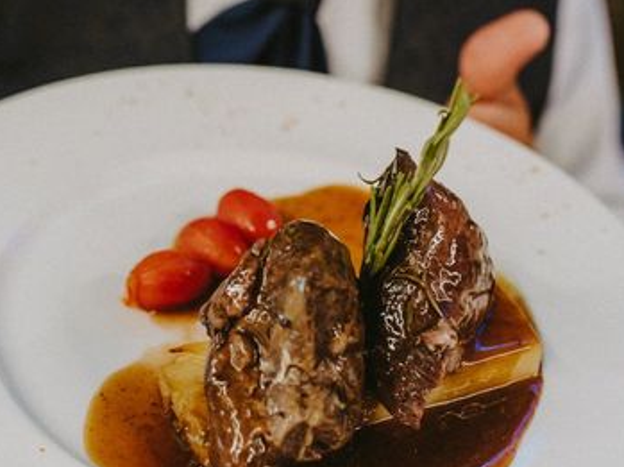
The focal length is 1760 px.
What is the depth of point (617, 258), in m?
0.630
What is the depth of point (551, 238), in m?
0.642
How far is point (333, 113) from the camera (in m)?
0.705
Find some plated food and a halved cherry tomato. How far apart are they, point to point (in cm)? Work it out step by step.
Plated food: at (326, 353), depth: about 54.2 cm
Halved cherry tomato: at (167, 281), depth: about 60.8 cm
Gap in the image plane: about 5.6 cm
Depth gap = 60.8 - 54.2 = 6.6 cm
Distance = sqrt(gap in the image plane^2 + depth gap^2) = sqrt(5.6^2 + 6.6^2) = 8.7 cm
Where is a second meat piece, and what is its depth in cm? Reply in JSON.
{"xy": [283, 356], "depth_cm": 53.7}
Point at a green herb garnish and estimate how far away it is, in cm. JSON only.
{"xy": [408, 185], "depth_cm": 56.8}
